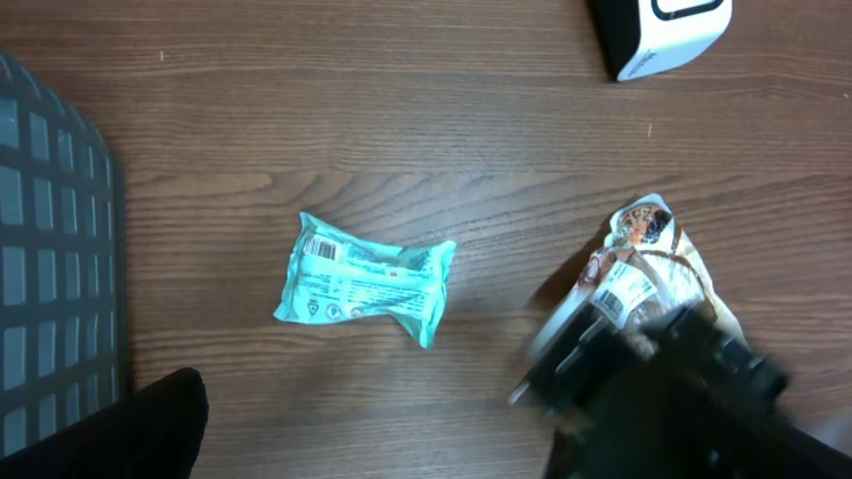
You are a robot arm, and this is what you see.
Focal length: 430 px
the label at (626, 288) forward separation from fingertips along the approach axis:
227 mm
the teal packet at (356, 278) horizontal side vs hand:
Left
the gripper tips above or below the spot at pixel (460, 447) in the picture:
Above
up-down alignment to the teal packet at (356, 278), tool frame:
Down 97 mm
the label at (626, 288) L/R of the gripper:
Right
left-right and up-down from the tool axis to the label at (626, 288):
Right 161 mm, down 116 mm
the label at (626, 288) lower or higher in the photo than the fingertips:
Higher
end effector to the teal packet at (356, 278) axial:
210 mm
